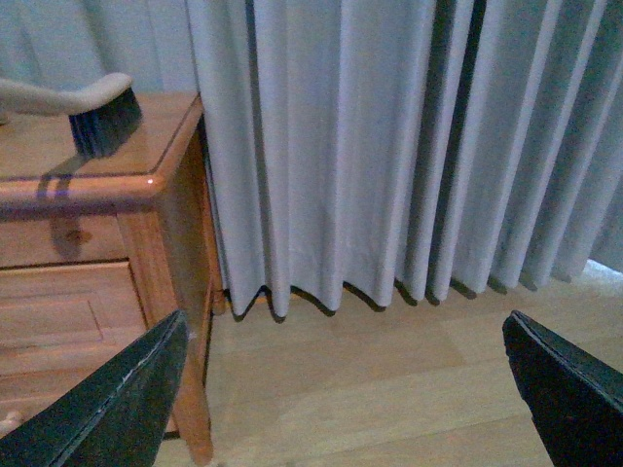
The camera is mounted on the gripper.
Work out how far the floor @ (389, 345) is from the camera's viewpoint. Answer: 904 millimetres.
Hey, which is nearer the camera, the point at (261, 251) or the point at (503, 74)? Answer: The point at (503, 74).
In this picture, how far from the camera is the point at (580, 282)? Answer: 1112 millimetres.
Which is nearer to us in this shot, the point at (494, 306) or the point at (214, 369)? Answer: The point at (214, 369).
